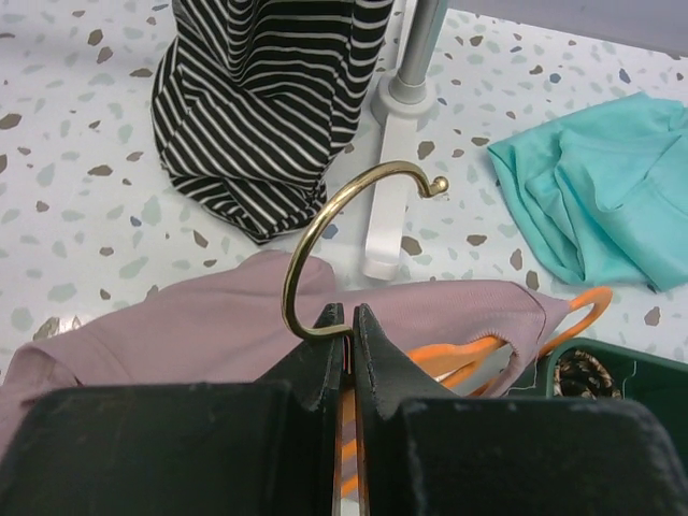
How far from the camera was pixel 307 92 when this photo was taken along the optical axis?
283 mm

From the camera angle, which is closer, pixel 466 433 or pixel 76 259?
pixel 466 433

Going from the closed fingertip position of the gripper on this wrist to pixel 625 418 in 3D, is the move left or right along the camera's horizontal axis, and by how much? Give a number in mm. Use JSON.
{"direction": "right", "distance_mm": 22}

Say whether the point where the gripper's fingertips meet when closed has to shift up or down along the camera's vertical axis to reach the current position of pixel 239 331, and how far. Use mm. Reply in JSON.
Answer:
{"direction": "down", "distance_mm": 29}

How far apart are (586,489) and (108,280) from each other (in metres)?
0.358

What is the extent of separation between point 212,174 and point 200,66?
99 mm

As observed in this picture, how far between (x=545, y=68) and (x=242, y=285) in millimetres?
406

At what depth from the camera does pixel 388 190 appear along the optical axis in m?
0.361

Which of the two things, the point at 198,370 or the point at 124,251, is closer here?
the point at 198,370

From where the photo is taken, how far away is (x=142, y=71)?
0.391 metres

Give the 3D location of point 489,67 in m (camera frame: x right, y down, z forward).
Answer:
(0.148, -0.213, 0.453)

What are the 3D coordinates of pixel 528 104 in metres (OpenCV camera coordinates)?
(0.185, -0.168, 0.442)

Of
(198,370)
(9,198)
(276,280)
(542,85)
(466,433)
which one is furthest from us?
(542,85)

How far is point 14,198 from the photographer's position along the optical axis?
334 millimetres

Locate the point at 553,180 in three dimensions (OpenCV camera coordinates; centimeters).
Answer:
(18.2, -7.7, 38.1)

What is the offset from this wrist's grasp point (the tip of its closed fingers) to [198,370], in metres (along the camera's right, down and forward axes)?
(-0.102, 0.053, 0.134)

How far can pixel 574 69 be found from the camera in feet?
1.541

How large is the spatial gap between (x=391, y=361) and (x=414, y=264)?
0.900 feet

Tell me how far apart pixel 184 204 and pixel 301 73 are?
151 millimetres

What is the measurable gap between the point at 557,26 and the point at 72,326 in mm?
585

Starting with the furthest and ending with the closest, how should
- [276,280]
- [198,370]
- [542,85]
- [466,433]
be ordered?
1. [542,85]
2. [276,280]
3. [198,370]
4. [466,433]

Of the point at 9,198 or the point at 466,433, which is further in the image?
the point at 9,198

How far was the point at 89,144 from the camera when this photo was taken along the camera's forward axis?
0.359 m

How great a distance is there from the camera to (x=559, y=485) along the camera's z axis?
0.029 meters

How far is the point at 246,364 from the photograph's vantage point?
28.3cm

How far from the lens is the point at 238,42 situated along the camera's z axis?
24.4cm

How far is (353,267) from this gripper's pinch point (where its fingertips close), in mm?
205
